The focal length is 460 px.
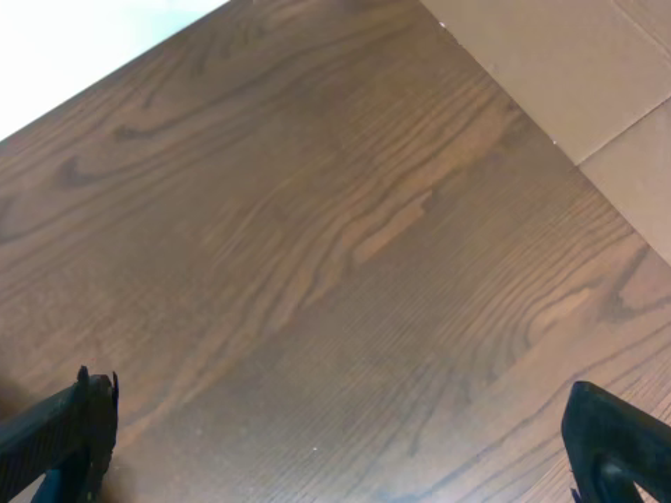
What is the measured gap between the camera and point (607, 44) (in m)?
0.40

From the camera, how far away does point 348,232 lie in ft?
1.61

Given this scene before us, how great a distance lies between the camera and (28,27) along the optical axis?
16.51 inches

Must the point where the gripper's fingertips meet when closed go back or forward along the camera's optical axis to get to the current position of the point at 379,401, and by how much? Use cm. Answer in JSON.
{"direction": "forward", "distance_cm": 36.0}

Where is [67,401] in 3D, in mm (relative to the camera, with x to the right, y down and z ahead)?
(-47, 27, 80)

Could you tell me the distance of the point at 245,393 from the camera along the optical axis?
451 mm

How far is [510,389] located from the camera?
46.3 cm

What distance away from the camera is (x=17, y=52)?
432mm

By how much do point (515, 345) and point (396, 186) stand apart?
212 millimetres

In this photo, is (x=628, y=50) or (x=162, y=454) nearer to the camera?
(x=628, y=50)

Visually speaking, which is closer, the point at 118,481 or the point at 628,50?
the point at 628,50

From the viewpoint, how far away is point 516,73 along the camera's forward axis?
19.88 inches

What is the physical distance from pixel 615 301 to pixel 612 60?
248 millimetres

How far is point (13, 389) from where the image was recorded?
0.44m

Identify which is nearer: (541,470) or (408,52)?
(541,470)

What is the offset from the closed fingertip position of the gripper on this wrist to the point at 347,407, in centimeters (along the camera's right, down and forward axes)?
(1.1, 12.1, 35.7)

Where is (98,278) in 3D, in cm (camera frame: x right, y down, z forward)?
(-24.5, 2.8, 46.9)

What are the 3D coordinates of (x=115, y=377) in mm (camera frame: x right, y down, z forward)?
(-218, 125, 448)

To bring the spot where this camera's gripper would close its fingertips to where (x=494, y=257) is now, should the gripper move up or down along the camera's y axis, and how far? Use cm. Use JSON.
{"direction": "up", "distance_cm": 2.8}

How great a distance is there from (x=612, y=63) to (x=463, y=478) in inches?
16.29

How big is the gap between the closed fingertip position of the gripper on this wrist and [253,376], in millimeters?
380

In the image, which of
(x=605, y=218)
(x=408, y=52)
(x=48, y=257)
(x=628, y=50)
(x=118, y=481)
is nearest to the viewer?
(x=628, y=50)

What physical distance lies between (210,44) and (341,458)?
48.2 centimetres

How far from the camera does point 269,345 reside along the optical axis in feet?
1.51

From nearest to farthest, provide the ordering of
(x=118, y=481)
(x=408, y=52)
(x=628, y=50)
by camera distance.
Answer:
(x=628, y=50) → (x=118, y=481) → (x=408, y=52)

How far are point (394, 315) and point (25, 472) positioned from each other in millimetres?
420

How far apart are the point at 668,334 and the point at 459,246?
0.24 meters
